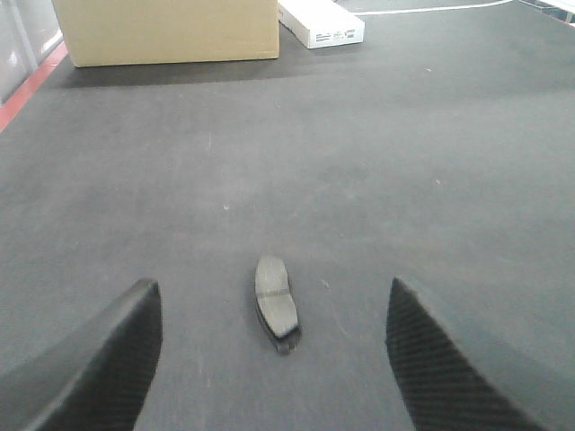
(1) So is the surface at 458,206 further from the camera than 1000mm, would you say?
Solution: no
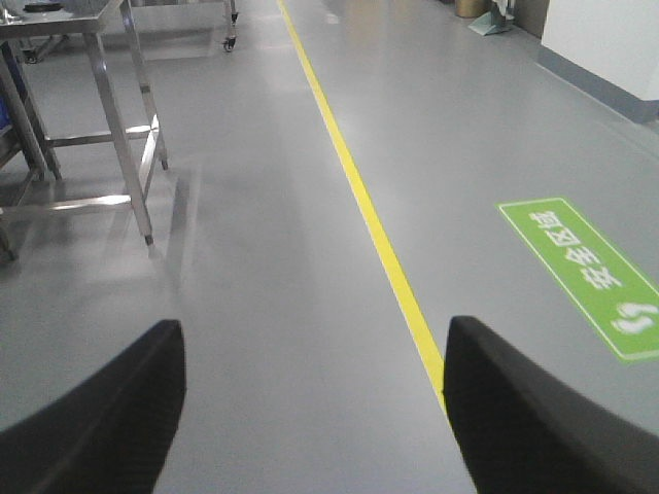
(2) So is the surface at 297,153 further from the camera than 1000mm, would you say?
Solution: yes
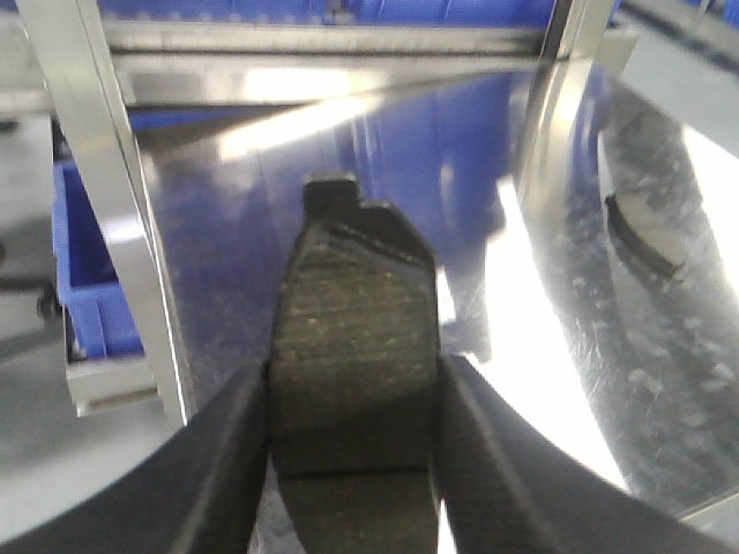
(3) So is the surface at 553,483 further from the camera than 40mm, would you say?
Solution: yes
